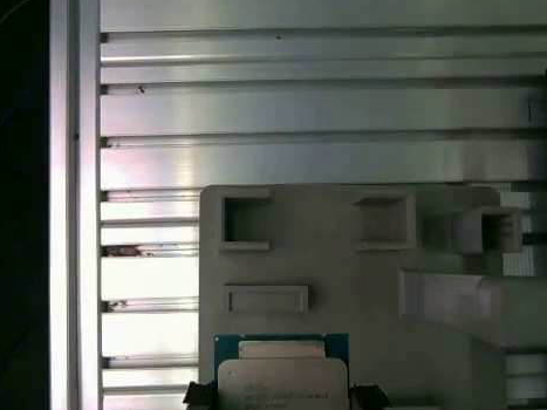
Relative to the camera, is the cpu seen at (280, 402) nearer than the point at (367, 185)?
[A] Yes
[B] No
A
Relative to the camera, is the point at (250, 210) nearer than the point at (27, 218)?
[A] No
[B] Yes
B
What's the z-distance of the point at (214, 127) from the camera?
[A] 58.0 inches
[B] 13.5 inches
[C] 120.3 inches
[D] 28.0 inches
B
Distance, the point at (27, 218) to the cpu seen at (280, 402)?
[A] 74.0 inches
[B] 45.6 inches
B
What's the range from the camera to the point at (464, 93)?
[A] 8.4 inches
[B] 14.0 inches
B
